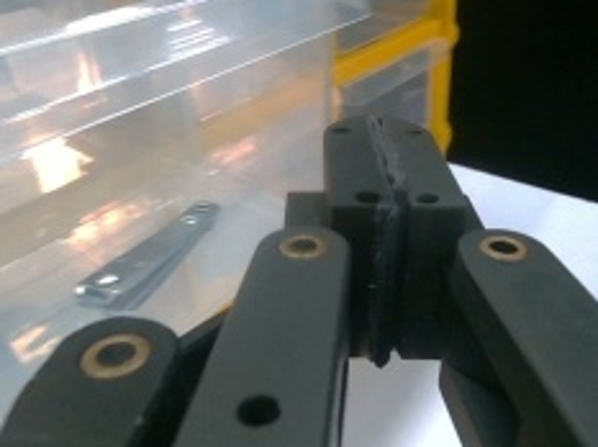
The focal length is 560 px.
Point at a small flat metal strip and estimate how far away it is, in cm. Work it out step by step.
Position in the image: (147, 268)
Opposite edges: (89, 307), (213, 221)
Size in the image = sqrt((213 - 89)**2 + (307 - 221)**2) = 151 px
Actual size ~ 6.8 cm
Distance = focal length * actual size / size in the image = 560 * 6.8 / 151 = 25.2 cm
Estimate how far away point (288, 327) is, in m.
0.064
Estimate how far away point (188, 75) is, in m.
0.102
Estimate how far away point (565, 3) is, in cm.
105.7
